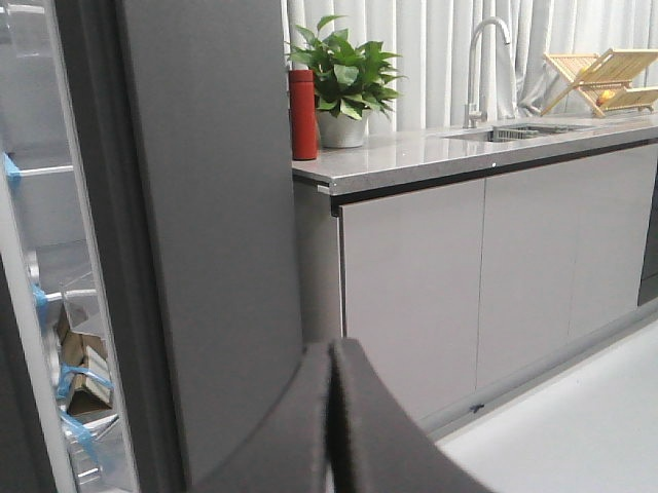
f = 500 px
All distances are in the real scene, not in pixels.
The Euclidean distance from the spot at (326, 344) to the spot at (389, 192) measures 1.11 m.
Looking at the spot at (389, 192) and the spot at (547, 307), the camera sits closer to the spot at (389, 192).
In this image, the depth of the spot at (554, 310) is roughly 1.74 m.
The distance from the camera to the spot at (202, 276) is 0.83 m.
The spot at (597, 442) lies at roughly 1.45 m from the camera.
